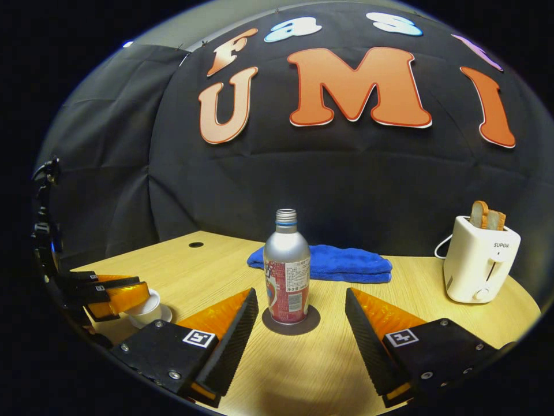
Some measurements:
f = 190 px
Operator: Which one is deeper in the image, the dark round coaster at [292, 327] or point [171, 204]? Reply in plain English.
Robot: Point [171, 204] is deeper.
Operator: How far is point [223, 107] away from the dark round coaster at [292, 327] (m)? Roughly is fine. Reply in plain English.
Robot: Roughly 0.81 meters.
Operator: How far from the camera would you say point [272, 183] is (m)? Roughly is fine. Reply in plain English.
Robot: It's roughly 0.57 meters from the lens.
